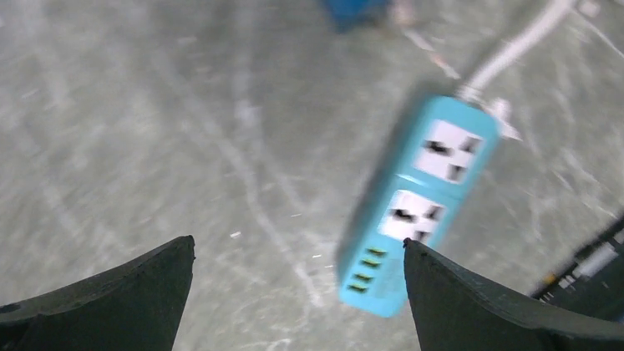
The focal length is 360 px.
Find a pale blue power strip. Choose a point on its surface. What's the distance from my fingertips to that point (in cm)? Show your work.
Where the fingertips would meet: at (297, 245), depth ≈ 14.9 cm
Pale blue power strip: at (424, 179), depth ≈ 23.6 cm
Ahead = object depth - fingertip depth = 23.6 - 14.9 = 8.7 cm
Right of the fingertips ≈ 8.0 cm
Down from the fingertips ≈ -3.3 cm
Total distance = sqrt(ahead^2 + right^2 + down^2) = sqrt(8.7^2 + 8.0^2 + (-3.3)^2) = 12.3 cm
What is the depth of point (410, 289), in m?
0.138
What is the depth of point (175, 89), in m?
0.252
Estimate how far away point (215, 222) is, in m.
0.282
